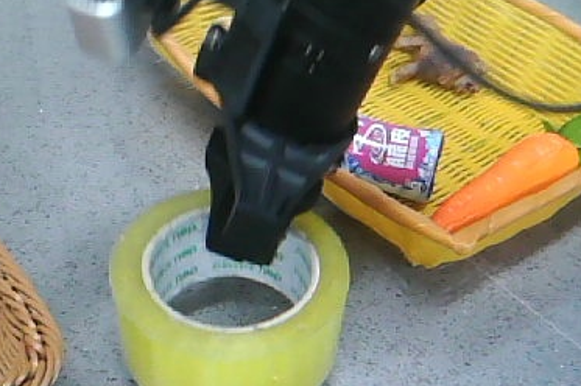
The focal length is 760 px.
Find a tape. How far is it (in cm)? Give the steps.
Location: (229, 332)
Edges: (111, 287), (340, 333)
Span in the image = sqrt((340 - 111)**2 + (333 - 287)**2) = 234 px
Actual span ~ 11.1 cm
Depth = focal length * actual span / span in the image = 760 * 11.1 / 234 = 36.1 cm
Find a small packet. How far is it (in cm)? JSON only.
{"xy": [393, 153], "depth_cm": 48.7}
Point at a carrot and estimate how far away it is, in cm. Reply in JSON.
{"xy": [510, 181], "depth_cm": 49.2}
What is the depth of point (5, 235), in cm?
46.8
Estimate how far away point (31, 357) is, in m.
0.318
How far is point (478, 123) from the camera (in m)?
0.604
